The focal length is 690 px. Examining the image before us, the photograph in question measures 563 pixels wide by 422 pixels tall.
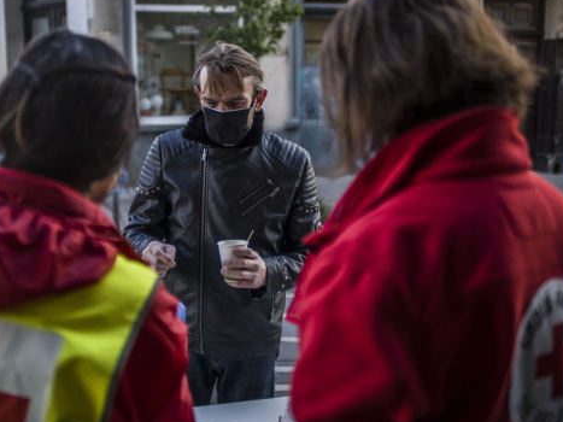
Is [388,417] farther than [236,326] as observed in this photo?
No

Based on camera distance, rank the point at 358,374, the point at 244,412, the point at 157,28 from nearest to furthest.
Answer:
1. the point at 358,374
2. the point at 244,412
3. the point at 157,28

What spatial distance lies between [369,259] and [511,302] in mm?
242

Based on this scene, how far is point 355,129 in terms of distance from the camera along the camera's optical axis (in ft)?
4.35

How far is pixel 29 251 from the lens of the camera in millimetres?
1134

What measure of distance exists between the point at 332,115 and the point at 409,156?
0.79 ft

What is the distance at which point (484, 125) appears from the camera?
123 cm

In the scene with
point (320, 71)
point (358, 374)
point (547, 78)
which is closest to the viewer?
point (358, 374)

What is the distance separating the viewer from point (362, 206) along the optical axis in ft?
4.29

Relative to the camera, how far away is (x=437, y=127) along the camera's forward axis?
4.02 feet

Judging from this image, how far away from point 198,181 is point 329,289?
1731 mm

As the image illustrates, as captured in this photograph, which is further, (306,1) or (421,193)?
(306,1)

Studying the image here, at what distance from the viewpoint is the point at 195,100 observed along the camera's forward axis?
477 inches

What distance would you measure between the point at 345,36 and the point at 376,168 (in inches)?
10.0

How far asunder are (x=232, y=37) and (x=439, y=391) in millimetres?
8012

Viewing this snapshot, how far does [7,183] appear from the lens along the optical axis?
1238 mm

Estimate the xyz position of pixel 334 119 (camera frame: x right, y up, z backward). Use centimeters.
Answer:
(10, 18, -140)

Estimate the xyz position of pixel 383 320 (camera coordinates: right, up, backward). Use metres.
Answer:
(0.16, -0.17, -1.12)

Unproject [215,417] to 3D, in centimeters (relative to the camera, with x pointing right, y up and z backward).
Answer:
(-24, -73, -245)

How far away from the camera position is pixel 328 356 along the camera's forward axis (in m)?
1.15

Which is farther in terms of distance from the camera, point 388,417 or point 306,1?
point 306,1

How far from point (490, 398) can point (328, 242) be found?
400mm

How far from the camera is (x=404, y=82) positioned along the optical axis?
1.24 meters
